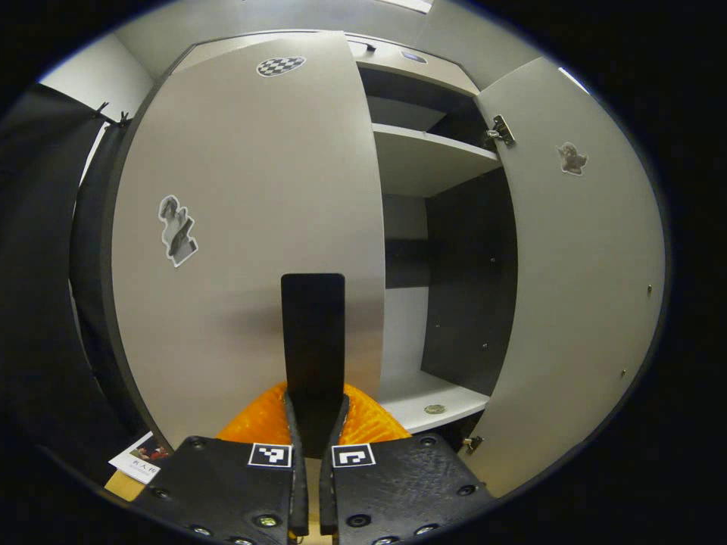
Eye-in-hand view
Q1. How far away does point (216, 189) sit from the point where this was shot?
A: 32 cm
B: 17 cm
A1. B: 17 cm

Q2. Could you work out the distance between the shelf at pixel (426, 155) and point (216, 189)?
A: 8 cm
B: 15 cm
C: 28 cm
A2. C: 28 cm

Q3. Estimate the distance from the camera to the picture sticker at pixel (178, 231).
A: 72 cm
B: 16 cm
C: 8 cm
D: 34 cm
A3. B: 16 cm

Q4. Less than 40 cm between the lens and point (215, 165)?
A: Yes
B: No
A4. A: Yes

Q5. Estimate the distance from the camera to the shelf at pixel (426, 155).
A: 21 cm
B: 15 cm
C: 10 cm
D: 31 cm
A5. D: 31 cm

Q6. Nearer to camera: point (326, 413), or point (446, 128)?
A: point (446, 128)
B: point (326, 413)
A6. B: point (326, 413)

